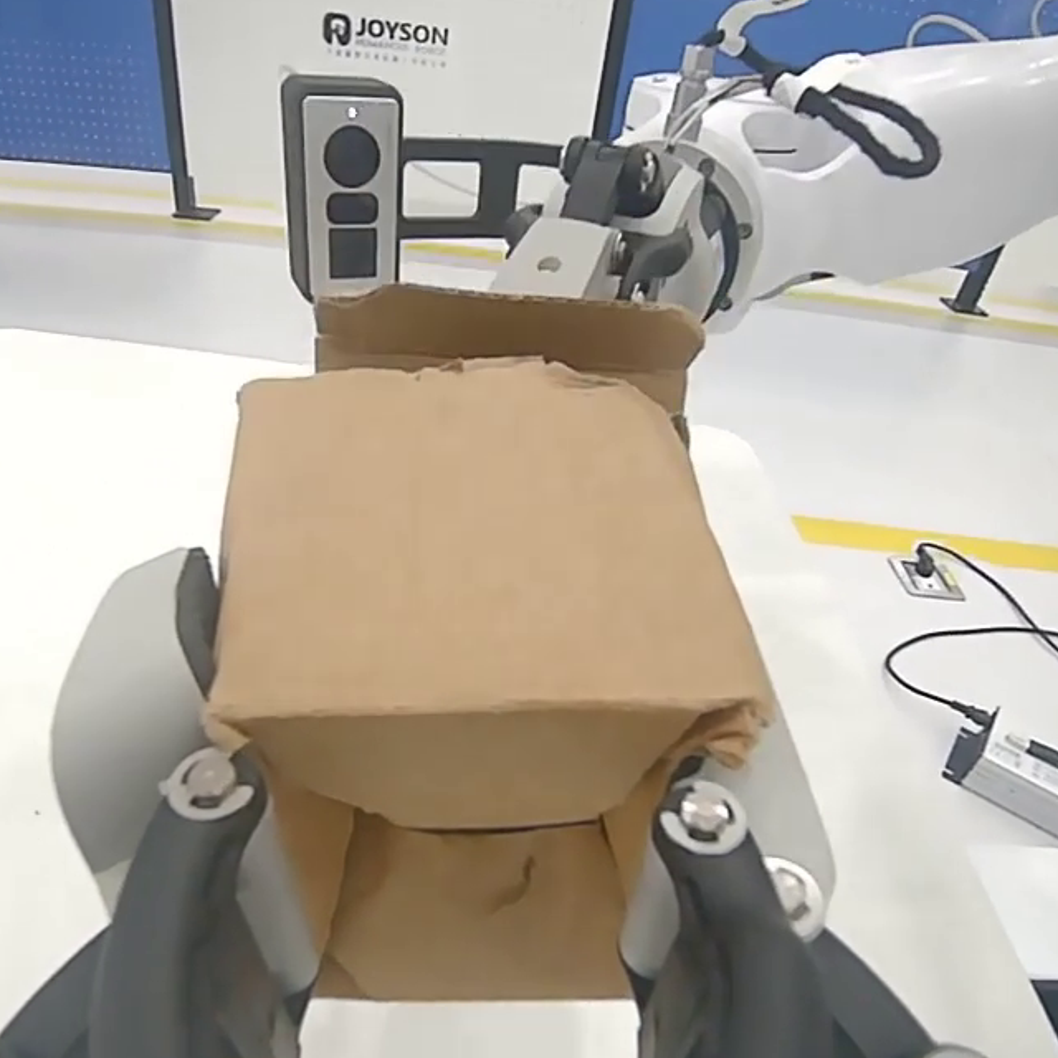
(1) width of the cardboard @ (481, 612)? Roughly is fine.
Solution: Roughly 3 inches
